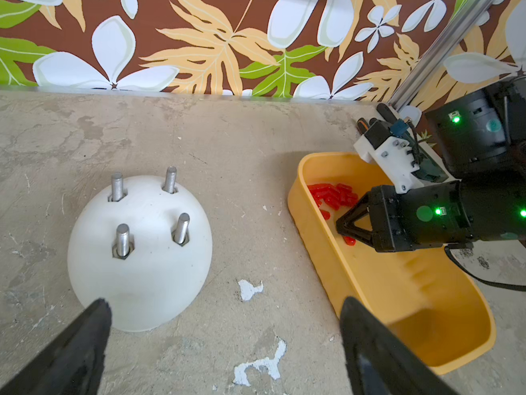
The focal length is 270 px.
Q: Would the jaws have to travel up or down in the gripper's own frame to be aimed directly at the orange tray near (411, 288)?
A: Down
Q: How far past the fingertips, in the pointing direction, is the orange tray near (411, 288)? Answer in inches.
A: 7.3 inches
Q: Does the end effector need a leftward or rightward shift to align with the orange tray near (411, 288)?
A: Right
